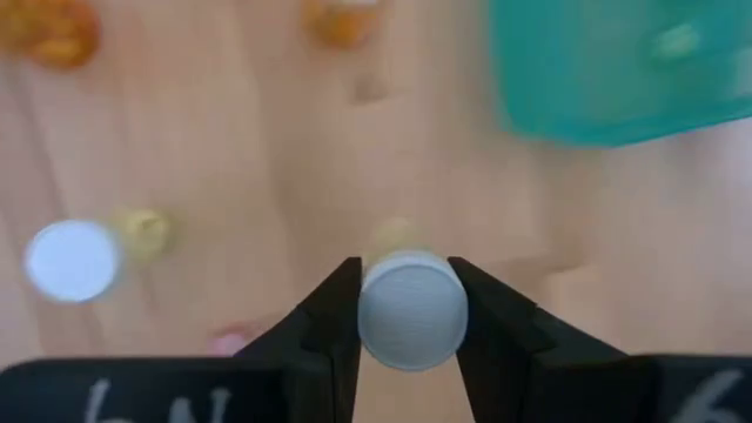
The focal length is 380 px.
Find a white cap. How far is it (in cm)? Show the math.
Position in the image: (74, 254)
Endpoints: (74, 220), (74, 301)
Apparent size = 301 - 220 = 81 px
True size ≈ 2.5 cm
Depth = focal length * true size / apparent size = 380 * 2.5 / 81 = 11.7 cm
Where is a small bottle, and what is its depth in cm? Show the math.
Position in the image: (343, 21)
Endpoints: (304, 24), (377, 24)
Apparent size = 377 - 304 = 73 px
True size ≈ 3.5 cm
Depth = focal length * true size / apparent size = 380 * 3.5 / 73 = 18.2 cm
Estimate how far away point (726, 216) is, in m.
0.242
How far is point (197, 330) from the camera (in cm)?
18.4
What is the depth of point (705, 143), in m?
0.232
